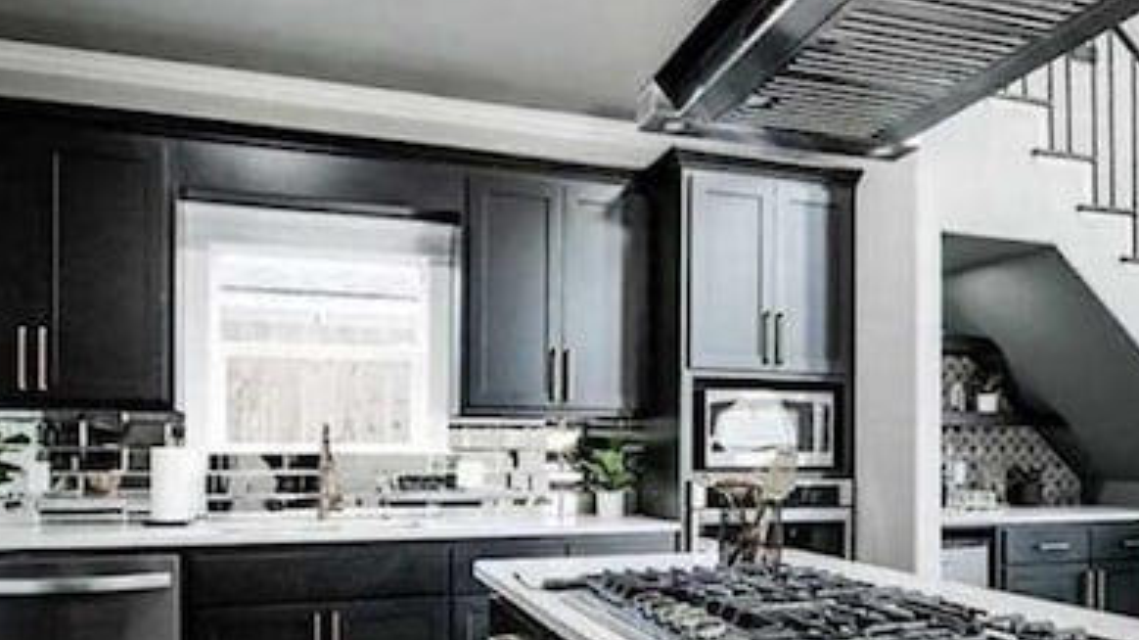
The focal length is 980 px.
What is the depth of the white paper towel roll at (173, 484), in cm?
377.7
